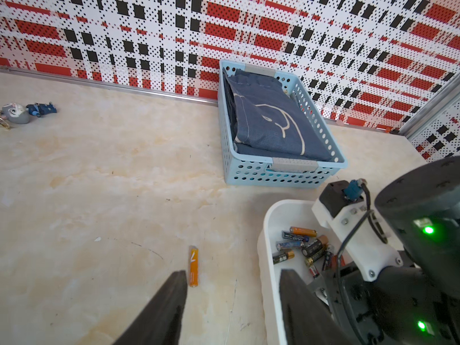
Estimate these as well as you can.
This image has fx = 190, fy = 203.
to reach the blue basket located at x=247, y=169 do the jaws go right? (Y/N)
Y
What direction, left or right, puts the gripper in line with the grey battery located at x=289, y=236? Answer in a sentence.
With respect to the fingers, the grey battery located at x=289, y=236 is located on the right.
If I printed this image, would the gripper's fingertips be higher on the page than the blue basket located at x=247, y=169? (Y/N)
N.
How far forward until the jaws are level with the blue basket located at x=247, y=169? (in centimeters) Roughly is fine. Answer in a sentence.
Moving straight along its axis, the tool tip reaches the level of the blue basket located at x=247, y=169 after 22 cm.
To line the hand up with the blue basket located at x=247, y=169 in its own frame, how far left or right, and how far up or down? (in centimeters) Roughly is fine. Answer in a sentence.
The sideways and vertical offset from the gripper's axis to the blue basket located at x=247, y=169 is 3 cm to the right and 5 cm down.
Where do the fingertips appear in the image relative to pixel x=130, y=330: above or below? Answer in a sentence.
The fingertips appear above pixel x=130, y=330 in the image.
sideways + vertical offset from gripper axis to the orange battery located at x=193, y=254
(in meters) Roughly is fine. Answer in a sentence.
In gripper coordinates, pointing the fingers straight at the orange battery located at x=193, y=254 calls for a shift of 0.05 m to the left and 0.12 m down.
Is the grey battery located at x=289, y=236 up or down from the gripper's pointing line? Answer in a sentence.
In gripper coordinates, pointing straight at the grey battery located at x=289, y=236 requires the gripper to move down.
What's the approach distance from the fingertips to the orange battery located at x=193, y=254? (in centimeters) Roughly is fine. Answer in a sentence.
Along the tool axis, the orange battery located at x=193, y=254 sits beyond the tool tip by 12 cm.
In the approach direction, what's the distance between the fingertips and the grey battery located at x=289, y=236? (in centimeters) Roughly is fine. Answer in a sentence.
The grey battery located at x=289, y=236 lies ahead of the gripper tips, along the gripper axis, by 17 cm.
